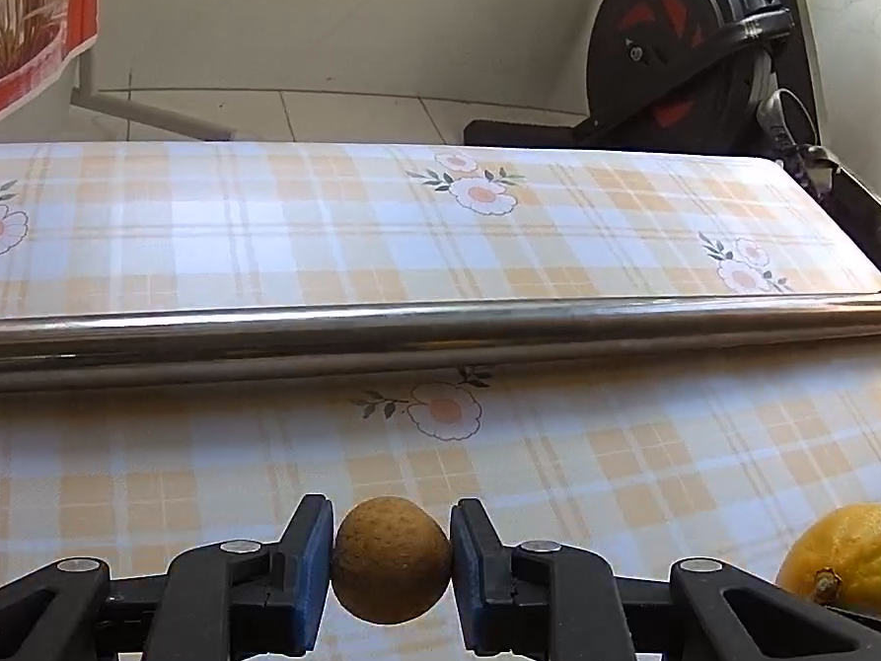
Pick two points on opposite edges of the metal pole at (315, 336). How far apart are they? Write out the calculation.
True span ≈ 2.6 cm
Edges: (314, 308), (317, 375)
Span in pixels = √((317 − 314)² + (375 − 308)²) = 67 px
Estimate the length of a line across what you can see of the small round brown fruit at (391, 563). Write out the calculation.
True span ≈ 2.4 cm
Edges: (391, 496), (391, 624)
Span in pixels = 624 − 496 = 128 px
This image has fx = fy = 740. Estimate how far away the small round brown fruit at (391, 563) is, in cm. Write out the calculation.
Depth = focal length × true span / span in pixels = 740 × 2.4 / 128 = 13.9 cm
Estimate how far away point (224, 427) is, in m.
0.272
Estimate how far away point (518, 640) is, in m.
0.099
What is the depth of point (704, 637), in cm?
7.6
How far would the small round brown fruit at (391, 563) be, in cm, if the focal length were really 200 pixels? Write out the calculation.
Depth = focal length × true span / span in pixels = 200 × 2.4 / 128 = 3.8 cm
